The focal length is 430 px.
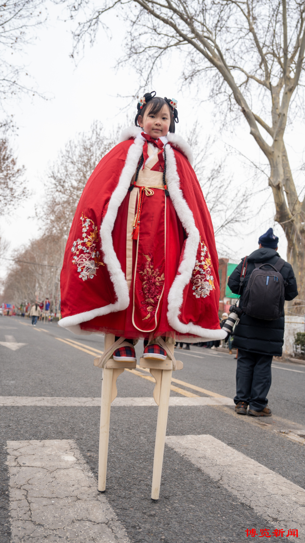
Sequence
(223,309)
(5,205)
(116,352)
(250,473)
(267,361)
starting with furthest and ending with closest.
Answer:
(223,309) → (5,205) → (267,361) → (250,473) → (116,352)

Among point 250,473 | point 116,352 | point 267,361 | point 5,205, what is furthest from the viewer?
point 5,205

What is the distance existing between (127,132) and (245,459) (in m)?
2.09

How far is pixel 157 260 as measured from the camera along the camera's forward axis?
2.04 metres

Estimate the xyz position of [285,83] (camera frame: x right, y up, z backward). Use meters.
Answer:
(4.63, 6.52, -14.84)

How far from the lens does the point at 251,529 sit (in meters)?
1.81

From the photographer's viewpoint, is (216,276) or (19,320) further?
(19,320)

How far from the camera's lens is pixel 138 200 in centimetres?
210

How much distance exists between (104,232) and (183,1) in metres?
14.6

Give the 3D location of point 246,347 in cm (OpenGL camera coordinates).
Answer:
(92, -74, -416)

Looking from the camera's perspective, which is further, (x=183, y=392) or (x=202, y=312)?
(x=183, y=392)

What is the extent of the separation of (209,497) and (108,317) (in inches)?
39.6

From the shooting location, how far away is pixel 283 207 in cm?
1424

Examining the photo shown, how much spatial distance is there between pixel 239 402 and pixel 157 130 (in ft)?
9.00

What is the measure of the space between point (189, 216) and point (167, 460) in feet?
4.79

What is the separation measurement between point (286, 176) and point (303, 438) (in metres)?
12.9

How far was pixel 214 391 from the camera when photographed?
201 inches

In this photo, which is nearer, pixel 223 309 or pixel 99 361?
pixel 99 361

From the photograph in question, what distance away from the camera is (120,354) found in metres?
1.99

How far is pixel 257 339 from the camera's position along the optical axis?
4.13 meters

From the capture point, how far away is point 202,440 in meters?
2.98

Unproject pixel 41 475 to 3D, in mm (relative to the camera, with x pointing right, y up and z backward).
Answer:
(-552, -1013, -2127)

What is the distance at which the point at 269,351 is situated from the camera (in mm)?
4074
